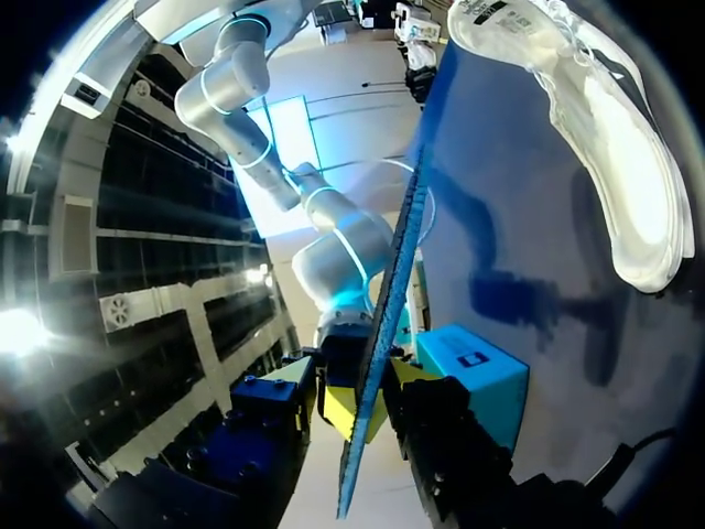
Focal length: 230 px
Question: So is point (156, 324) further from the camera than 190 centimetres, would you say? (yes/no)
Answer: yes

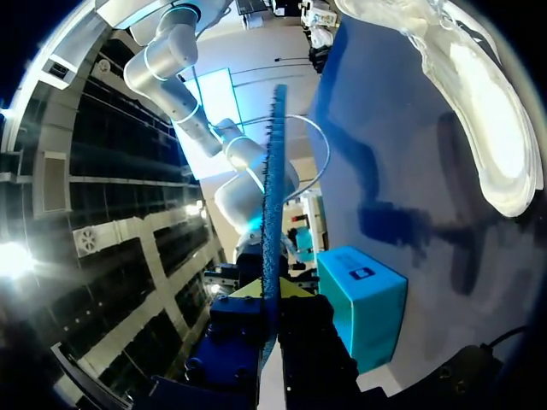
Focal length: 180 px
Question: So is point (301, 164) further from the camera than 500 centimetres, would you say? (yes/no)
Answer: no

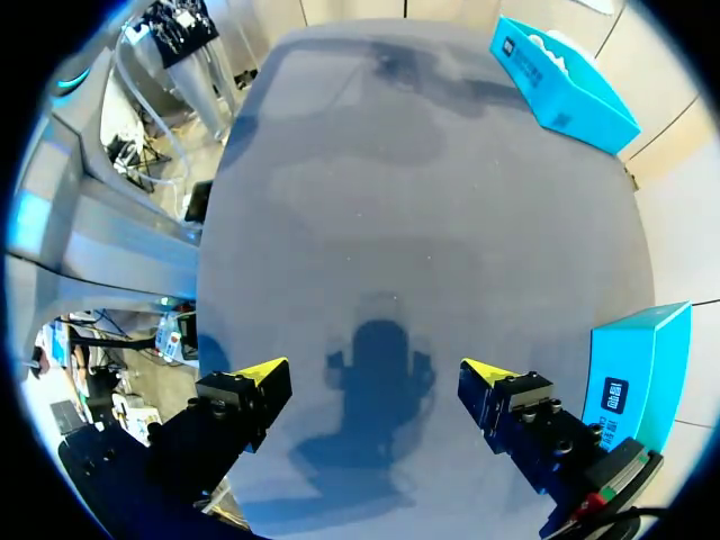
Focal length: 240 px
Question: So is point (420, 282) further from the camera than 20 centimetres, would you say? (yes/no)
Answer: yes

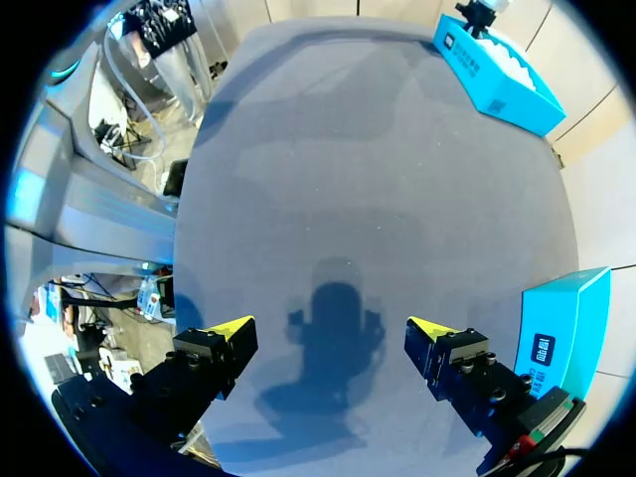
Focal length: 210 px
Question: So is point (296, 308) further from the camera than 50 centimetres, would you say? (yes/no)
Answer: no

